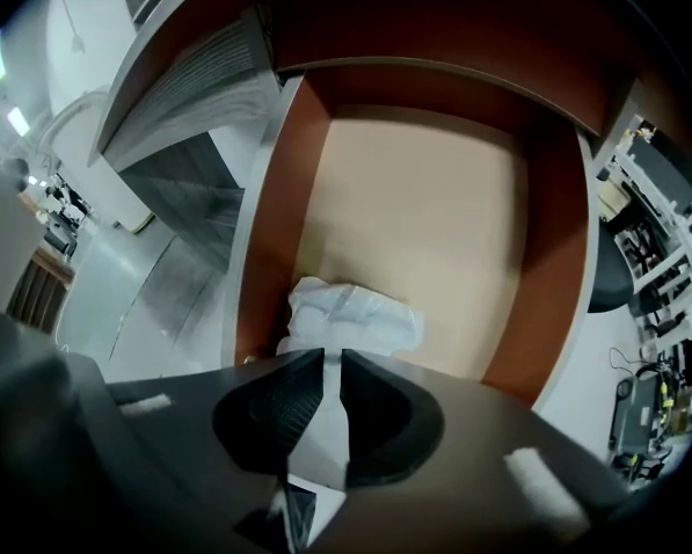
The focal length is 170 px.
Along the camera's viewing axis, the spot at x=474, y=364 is 11.4 cm out.
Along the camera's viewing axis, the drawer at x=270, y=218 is 9.2 cm out.
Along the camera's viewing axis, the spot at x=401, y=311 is 11.8 cm out.
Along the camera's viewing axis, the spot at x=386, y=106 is 10.8 cm out.
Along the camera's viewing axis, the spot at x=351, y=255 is 12.6 cm out.
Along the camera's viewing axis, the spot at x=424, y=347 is 12.0 cm out.
